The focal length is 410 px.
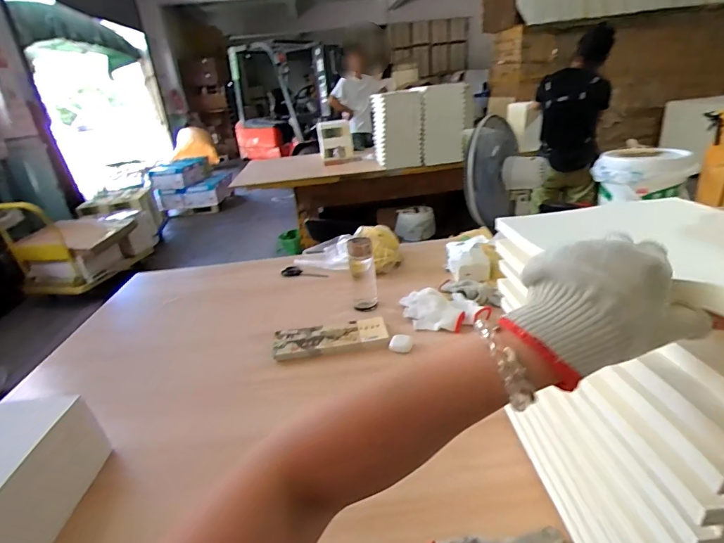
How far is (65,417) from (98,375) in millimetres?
642

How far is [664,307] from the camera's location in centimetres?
26.7

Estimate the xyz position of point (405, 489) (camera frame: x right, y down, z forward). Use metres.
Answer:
(0.068, 0.341, 0.641)

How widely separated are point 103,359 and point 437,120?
7.149ft

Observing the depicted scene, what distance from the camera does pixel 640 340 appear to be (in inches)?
10.50

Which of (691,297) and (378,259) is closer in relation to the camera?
(691,297)

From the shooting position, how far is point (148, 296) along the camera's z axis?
130.7 cm

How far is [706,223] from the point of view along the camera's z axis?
0.477 metres

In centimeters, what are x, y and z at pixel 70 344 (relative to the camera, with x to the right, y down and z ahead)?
(-77.1, 19.2, 108.7)

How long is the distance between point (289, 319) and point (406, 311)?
1.046 ft

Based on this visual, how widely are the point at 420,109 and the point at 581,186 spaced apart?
1060 mm

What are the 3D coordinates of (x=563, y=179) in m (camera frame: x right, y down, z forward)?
(1.186, -0.540, 2.415)

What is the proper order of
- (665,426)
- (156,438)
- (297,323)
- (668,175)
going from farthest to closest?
(668,175), (297,323), (156,438), (665,426)

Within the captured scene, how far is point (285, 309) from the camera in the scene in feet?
3.771

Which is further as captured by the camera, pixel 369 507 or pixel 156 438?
pixel 156 438

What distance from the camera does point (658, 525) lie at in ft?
1.099

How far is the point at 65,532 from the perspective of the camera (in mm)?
594

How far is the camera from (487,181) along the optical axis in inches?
60.12

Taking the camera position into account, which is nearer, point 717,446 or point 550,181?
point 717,446

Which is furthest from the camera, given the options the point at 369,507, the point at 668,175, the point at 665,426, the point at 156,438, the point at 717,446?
the point at 668,175

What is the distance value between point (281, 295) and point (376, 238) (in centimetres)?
33.8

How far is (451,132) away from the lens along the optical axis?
260.6cm

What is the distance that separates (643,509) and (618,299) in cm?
22.1
